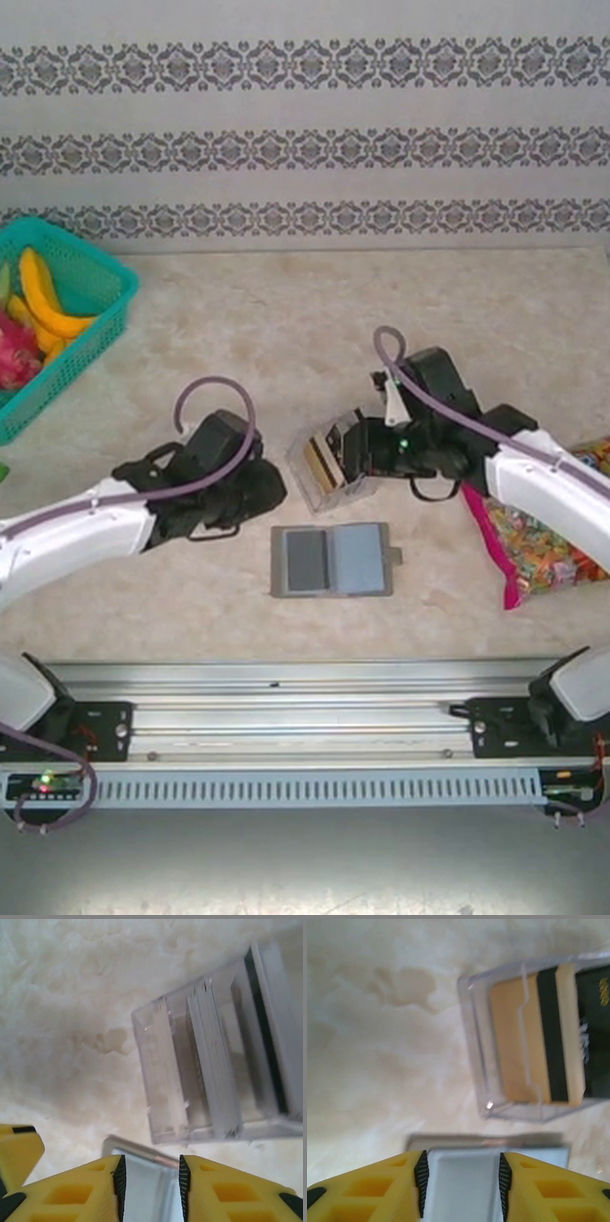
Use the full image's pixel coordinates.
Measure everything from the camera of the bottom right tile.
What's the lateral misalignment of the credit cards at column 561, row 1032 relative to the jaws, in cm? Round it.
Right 6 cm.

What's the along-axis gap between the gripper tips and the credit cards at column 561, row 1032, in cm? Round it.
8 cm.

